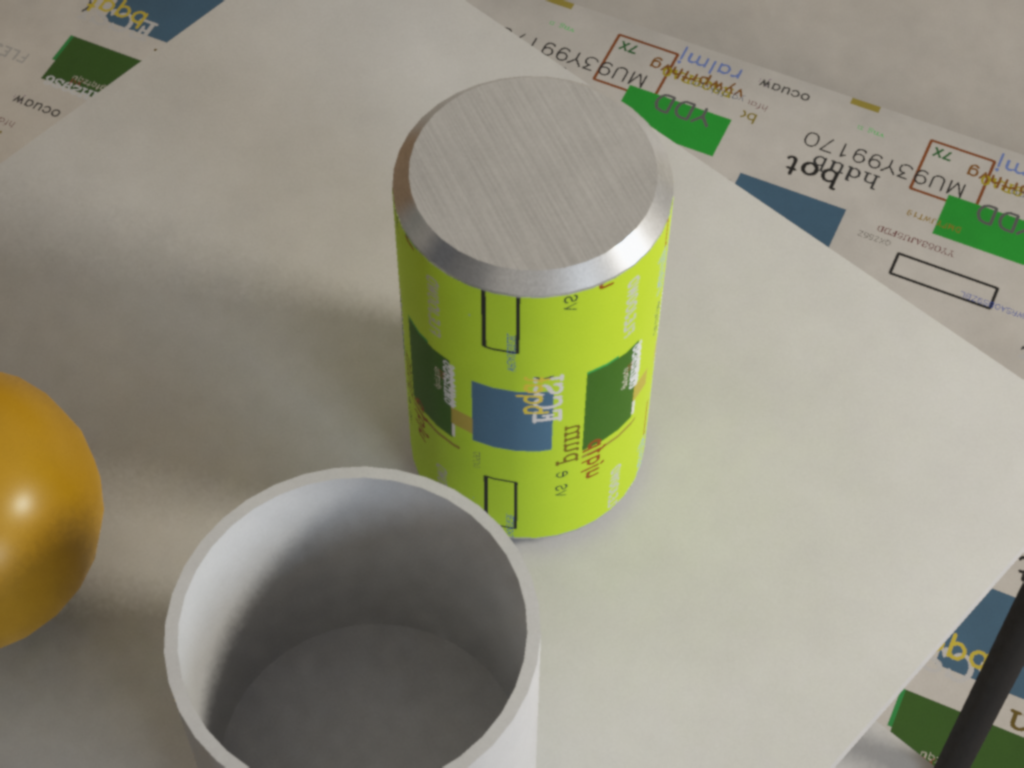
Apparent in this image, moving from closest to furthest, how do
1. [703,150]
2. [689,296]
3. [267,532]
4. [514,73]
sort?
[267,532], [689,296], [514,73], [703,150]

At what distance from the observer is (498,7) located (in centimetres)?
134.6

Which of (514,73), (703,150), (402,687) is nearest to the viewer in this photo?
(402,687)

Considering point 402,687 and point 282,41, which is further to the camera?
point 282,41

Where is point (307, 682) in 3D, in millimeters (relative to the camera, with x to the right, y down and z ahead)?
(-54, 78, 511)

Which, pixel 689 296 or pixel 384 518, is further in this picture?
pixel 689 296

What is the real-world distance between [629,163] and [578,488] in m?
0.101

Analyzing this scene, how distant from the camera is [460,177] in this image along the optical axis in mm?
453

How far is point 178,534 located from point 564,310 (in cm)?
15.2

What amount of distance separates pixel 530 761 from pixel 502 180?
0.139 meters

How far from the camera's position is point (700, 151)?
1.276 metres

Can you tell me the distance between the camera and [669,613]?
52.7 cm

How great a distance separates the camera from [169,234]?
597mm

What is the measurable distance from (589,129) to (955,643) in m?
0.693

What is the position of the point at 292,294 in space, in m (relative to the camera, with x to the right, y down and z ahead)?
(-0.066, -0.027, 0.585)

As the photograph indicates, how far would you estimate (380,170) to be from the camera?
0.611 m

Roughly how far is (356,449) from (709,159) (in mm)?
756

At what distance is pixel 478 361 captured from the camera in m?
0.466

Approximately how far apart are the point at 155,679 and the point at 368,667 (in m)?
0.057

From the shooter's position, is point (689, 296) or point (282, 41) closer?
point (689, 296)

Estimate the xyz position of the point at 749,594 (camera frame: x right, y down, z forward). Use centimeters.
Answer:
(6.5, 5.7, 53.0)

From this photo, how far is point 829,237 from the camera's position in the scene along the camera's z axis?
4.061 ft

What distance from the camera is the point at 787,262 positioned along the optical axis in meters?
0.592
